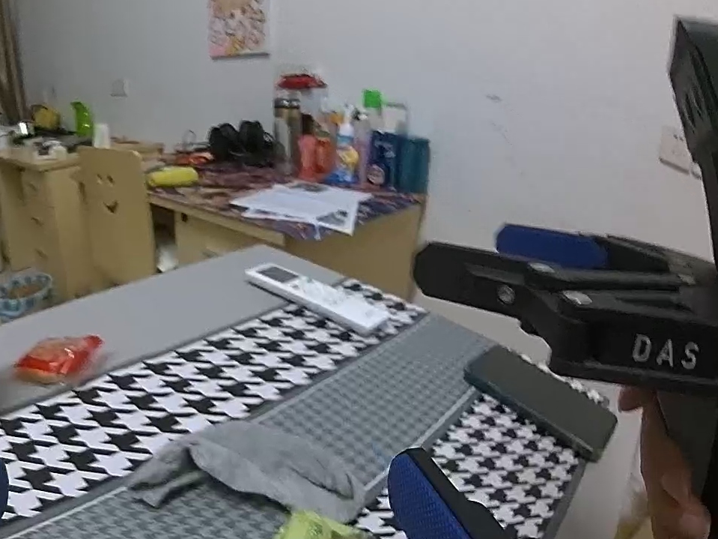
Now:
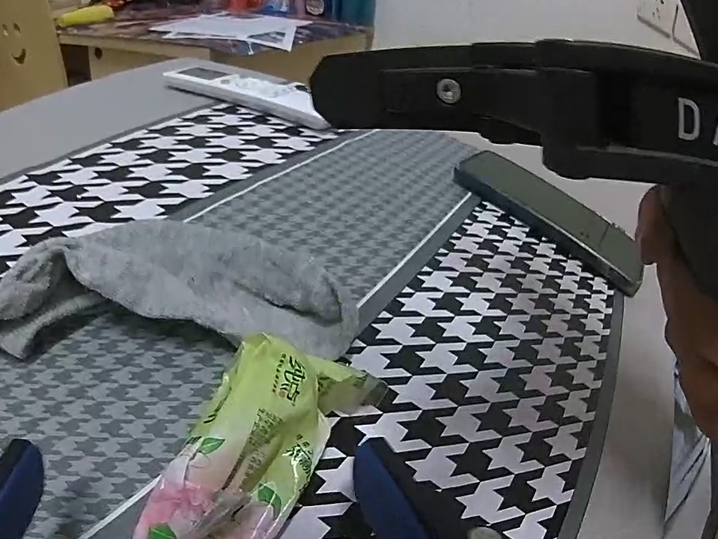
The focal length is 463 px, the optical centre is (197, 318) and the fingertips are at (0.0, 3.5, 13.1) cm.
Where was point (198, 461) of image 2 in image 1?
out of view
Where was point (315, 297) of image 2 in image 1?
[339, 483]
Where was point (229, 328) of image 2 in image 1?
[285, 499]
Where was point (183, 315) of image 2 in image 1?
[259, 491]
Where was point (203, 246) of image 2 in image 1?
[272, 444]
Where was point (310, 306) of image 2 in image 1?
[336, 488]
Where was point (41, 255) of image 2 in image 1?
[176, 448]
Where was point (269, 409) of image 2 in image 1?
out of view
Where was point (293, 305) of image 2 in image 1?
[325, 486]
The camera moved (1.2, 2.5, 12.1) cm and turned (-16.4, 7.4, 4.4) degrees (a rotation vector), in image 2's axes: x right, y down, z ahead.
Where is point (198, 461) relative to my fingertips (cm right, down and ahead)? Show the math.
Same point in image 1: out of view, so can't triangulate
Depth ~ 9.6 cm
Right of the camera = (x - centre x) * depth / focal length = (198 - 197) * 9.6 / 463 = 0.0 cm
Down from the camera = (y - centre y) * depth / focal length = (461 - 318) * 9.6 / 463 = 3.0 cm
Offset = (right, down, depth) - fingertips = (0.0, 3.0, 9.6) - (0.0, 3.5, 13.1) = (0.0, -0.5, -3.5) cm
Would closing now pinch that exact spot? maybe
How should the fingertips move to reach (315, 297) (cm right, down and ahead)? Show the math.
Same point in image 1: (339, 483)
Lens distortion: too large to triangulate
Depth ~ 17.3 cm
Right of the camera = (x - centre x) * depth / focal length = (315 - 197) * 17.3 / 463 = 4.4 cm
Down from the camera = (y - centre y) * depth / focal length = (297 - 318) * 17.3 / 463 = -0.8 cm
Offset = (right, down, depth) - fingertips = (4.4, -0.8, 17.3) - (0.0, 3.5, 13.1) = (4.4, -4.3, 4.2) cm
Would closing now pinch that exact spot? no
